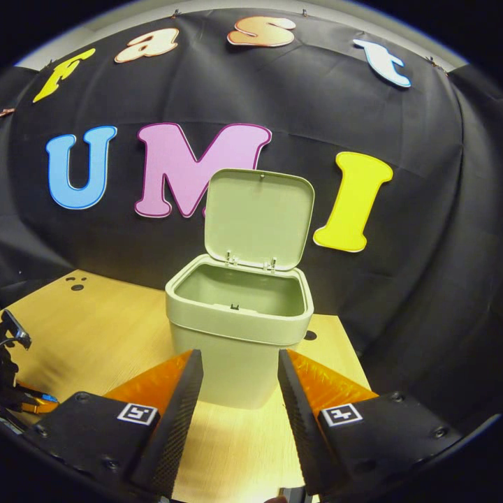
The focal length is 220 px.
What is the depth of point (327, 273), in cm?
61.6
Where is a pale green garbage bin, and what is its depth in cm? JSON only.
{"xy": [239, 297], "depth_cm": 48.1}
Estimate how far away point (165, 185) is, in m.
0.54
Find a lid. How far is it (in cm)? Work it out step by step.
Location: (258, 200)
Edges: (206, 212), (308, 225)
Span in the image = √((308 - 206)² + (225 - 212)²) = 103 px
Real span ≈ 18.8 cm
Depth = focal length · real span / span in the image = 220 · 18.8 / 103 = 40.2 cm
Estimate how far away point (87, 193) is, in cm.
55.2
